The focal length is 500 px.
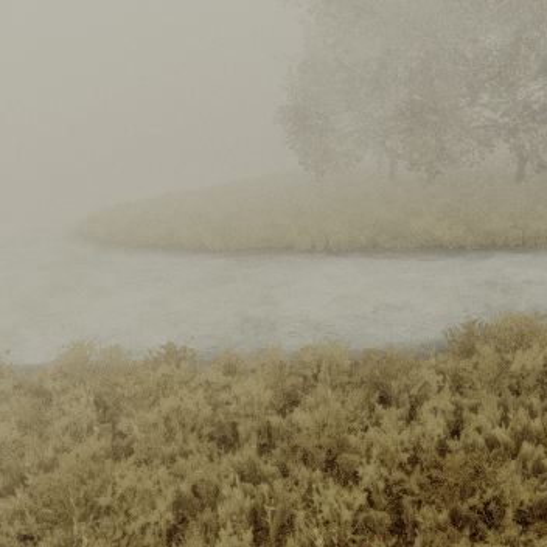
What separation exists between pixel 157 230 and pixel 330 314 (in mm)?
10625

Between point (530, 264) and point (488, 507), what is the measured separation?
833 centimetres

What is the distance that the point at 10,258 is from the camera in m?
20.1

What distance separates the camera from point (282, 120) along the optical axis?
24.4 m

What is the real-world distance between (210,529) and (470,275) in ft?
28.3

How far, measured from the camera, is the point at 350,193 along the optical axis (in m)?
22.9

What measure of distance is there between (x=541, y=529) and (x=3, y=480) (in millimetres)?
5190

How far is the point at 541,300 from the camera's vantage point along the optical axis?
8.84 metres

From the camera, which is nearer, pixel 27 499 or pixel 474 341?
pixel 27 499

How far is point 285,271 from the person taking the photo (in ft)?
43.8

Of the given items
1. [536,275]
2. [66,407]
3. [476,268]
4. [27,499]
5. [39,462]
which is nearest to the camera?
[27,499]

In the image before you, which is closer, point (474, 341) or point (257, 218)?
point (474, 341)

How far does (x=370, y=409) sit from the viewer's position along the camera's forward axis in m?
5.62

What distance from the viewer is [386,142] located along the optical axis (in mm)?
23717

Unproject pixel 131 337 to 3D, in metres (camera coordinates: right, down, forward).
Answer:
(-2.67, 1.26, 9.99)

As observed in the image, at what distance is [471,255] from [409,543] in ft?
31.8

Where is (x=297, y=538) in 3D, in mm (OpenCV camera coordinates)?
(203, 2057, 3807)

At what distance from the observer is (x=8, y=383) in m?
7.39

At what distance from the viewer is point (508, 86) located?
1679 cm

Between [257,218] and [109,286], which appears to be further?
[257,218]

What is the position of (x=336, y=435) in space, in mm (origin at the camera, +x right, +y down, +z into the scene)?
(683, 1715, 5150)

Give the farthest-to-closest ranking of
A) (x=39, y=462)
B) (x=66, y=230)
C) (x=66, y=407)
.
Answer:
(x=66, y=230), (x=66, y=407), (x=39, y=462)
